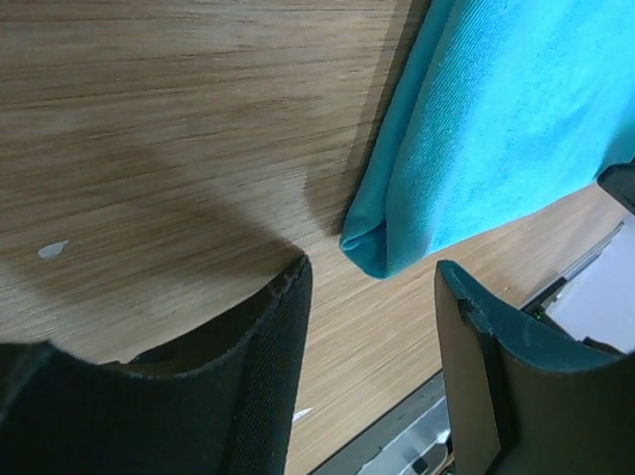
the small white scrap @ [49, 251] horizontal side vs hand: left
